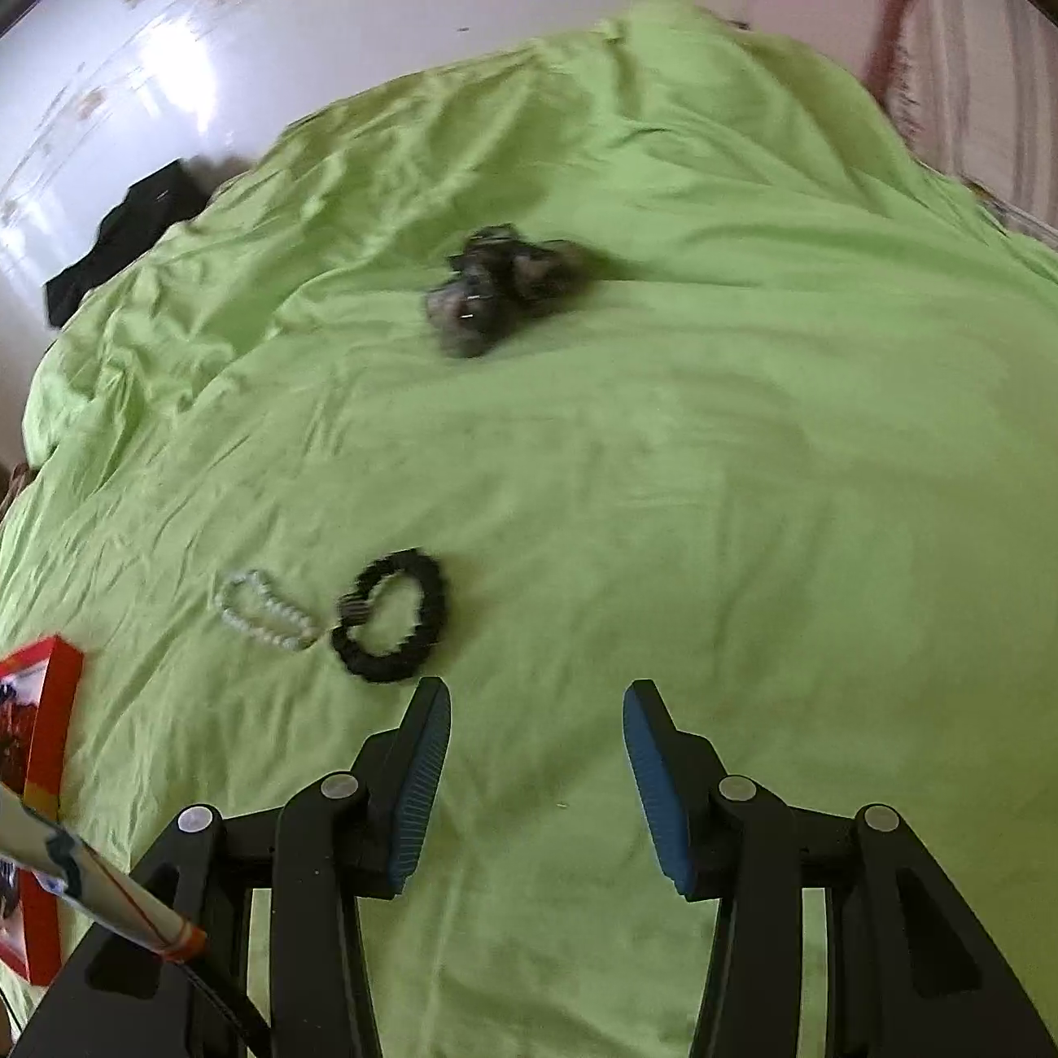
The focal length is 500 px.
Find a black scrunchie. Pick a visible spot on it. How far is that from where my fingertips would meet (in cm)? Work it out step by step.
Where the fingertips would meet: at (538, 699), depth ≈ 12.9 cm
Black scrunchie: at (391, 666), depth ≈ 17.8 cm
Forward = object depth − fingertip depth = 17.8 − 12.9 = 4.9 cm
Right of the fingertips ≈ -5.4 cm
Down from the fingertips ≈ 0.3 cm
Straight-line distance = √(forward² + right² + down²) = √(4.9² + (-5.4)² + 0.3²) = 7.3 cm
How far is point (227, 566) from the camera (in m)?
0.244
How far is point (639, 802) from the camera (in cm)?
12.9
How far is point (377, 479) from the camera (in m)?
0.243
